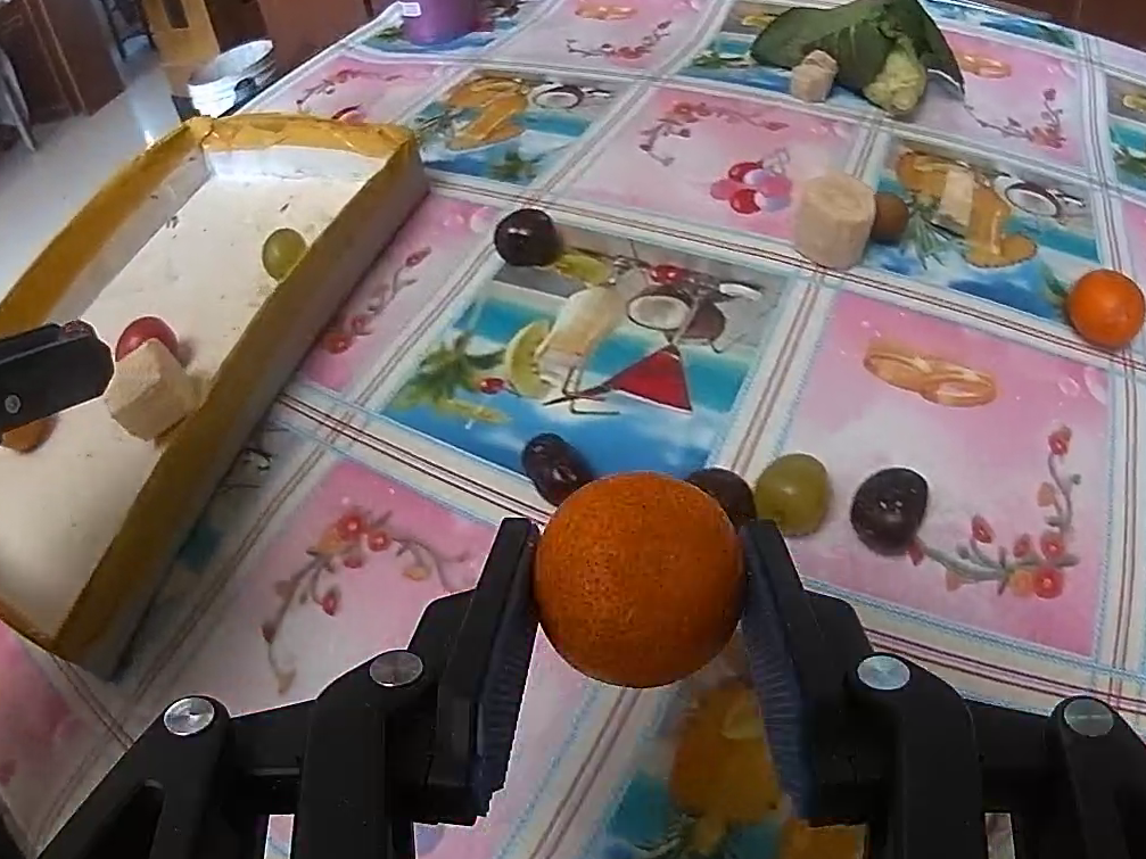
Operator: Starting at the beige chunk in the picture, which direction, left or right, leads horizontally to the dark plum?
Robot: left
Operator: Would tapping the tray near (319, 270) from the left move it closer to the middle of the image?
Robot: yes
Operator: If the dark plum should be pushed away from the green grape near (793, 492), do the fingers go on its right or left side in the camera image?
Robot: right
Operator: Viewing this photo on a small screen that starts at the top and scrolls down, which of the green grape near (793, 492) or the beige chunk comes into view first?
Robot: the beige chunk
Operator: Splitting the image down the middle and listing items per half, on which half's list, left or right, does the beige chunk appear?
Robot: right
